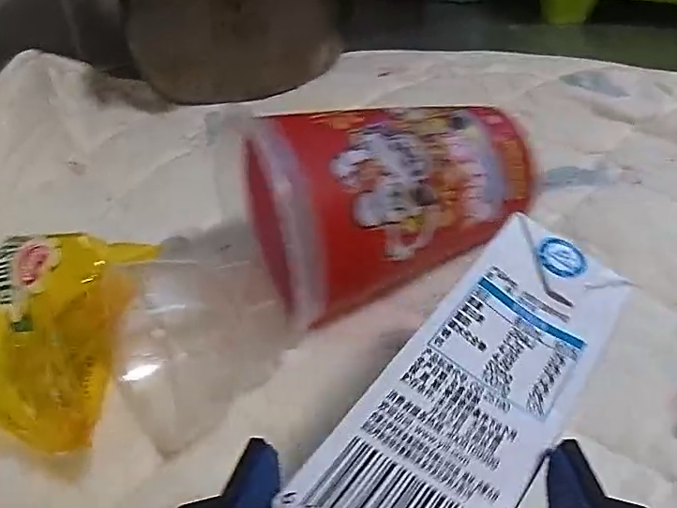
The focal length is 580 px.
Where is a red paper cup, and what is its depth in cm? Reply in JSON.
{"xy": [358, 199], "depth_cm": 18.4}
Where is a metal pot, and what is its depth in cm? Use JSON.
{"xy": [244, 22], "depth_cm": 32.8}
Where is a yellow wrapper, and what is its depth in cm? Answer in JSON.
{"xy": [35, 369], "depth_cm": 16.2}
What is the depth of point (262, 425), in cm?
19.6
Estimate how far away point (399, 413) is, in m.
0.129
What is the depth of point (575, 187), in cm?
28.2
